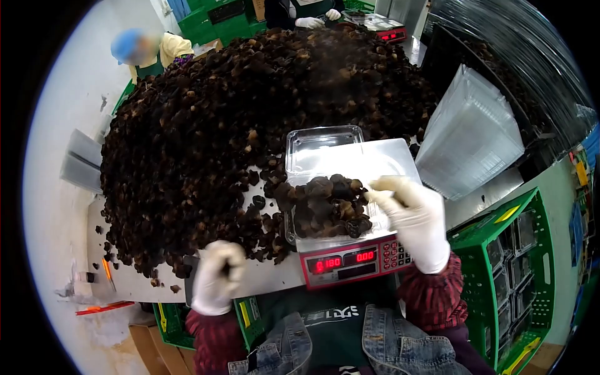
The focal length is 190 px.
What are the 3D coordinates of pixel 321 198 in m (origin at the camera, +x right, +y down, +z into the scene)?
(0.008, 0.001, 0.332)

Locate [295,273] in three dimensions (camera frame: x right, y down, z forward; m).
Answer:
(-0.053, 0.188, 0.447)

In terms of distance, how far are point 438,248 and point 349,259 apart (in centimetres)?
24.0

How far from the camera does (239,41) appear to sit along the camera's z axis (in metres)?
0.442

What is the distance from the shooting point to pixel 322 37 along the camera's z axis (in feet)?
1.369

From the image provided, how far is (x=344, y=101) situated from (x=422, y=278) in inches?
17.88

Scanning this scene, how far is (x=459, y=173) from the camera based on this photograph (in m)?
0.369

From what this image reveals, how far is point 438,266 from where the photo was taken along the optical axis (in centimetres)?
18.3

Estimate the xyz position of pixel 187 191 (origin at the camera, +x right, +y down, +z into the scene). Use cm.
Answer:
(-40.1, -1.9, 49.7)

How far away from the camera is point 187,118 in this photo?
1.374 feet

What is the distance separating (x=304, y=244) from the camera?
366 millimetres

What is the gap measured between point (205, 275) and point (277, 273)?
23.7 cm

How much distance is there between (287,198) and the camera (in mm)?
342

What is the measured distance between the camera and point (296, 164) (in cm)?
42.5

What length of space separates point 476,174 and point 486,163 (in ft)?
0.163

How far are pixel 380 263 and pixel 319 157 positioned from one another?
27.8 centimetres

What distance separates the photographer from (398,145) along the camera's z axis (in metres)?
0.424
